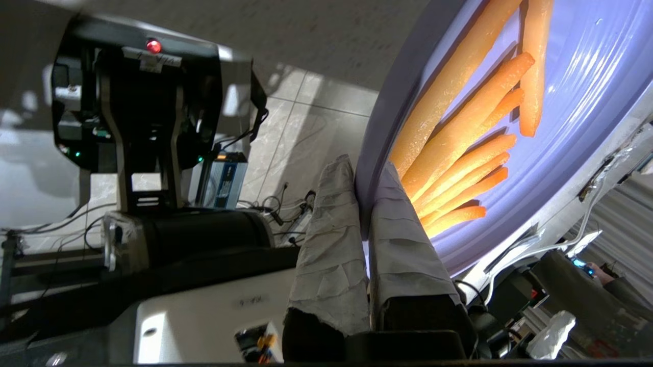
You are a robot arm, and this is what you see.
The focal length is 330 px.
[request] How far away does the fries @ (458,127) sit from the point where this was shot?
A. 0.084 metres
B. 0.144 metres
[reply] B. 0.144 metres
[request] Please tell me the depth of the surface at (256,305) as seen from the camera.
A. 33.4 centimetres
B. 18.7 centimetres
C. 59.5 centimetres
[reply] A. 33.4 centimetres
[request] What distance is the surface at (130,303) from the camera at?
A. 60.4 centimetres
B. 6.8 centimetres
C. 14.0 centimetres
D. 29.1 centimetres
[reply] D. 29.1 centimetres
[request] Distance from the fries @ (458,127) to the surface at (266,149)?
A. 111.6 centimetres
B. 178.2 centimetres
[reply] A. 111.6 centimetres
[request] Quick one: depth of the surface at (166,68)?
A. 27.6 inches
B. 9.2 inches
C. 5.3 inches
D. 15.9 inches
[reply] A. 27.6 inches
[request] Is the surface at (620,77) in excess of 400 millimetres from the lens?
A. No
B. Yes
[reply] A. No
